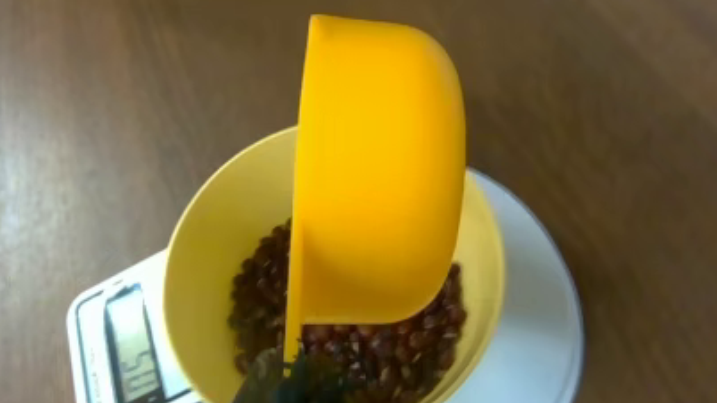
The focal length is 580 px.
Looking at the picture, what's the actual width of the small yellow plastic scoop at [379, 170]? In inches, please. 1 in
